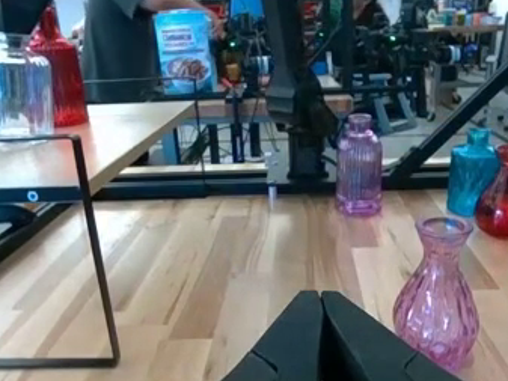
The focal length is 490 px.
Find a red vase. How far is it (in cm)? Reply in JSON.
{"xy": [507, 202], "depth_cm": 56.3}
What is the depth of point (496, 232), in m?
0.57
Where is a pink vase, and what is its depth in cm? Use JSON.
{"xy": [436, 313], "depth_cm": 34.0}
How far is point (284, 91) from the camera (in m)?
0.69
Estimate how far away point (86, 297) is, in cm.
48.8
